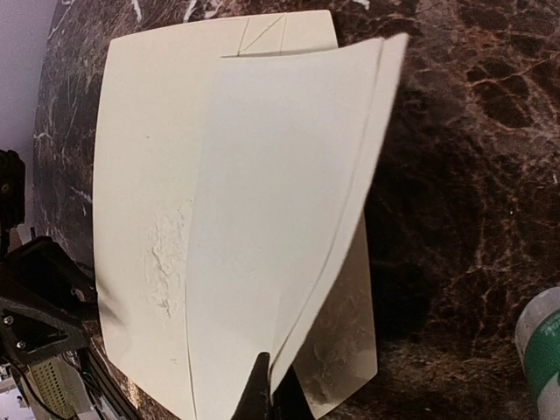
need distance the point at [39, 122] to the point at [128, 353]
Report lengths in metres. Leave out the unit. 0.369
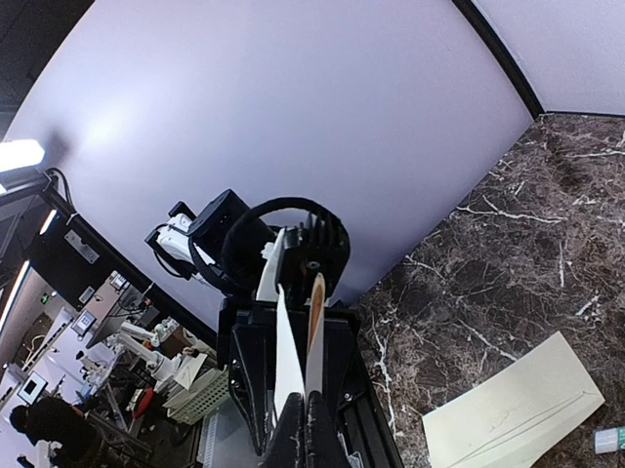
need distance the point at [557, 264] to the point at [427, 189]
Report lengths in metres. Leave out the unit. 0.383
